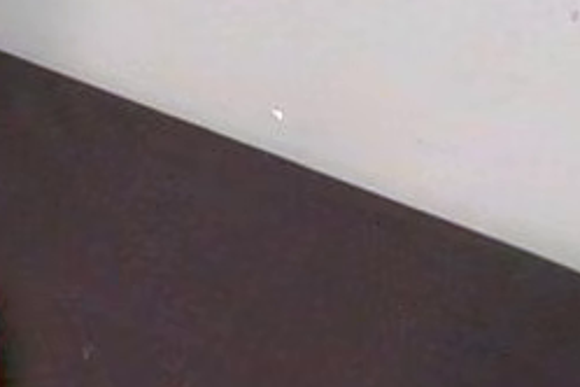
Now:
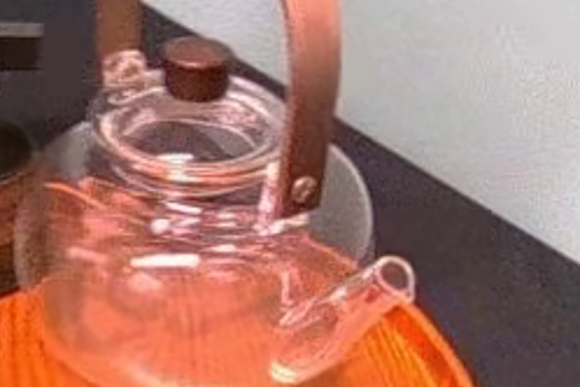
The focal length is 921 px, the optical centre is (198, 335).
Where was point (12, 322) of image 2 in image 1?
out of view
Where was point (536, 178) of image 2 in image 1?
[29, 2]
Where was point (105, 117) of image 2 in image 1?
out of view
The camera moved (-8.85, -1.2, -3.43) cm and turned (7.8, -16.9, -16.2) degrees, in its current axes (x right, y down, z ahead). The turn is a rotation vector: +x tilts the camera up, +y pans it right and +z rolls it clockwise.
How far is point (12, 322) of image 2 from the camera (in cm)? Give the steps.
Match in image 1: out of view, so can't triangulate
Depth by eye ≈ 39.5 cm
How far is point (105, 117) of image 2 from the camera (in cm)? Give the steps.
Match in image 1: out of view, so can't triangulate
Depth by eye ≈ 35.3 cm
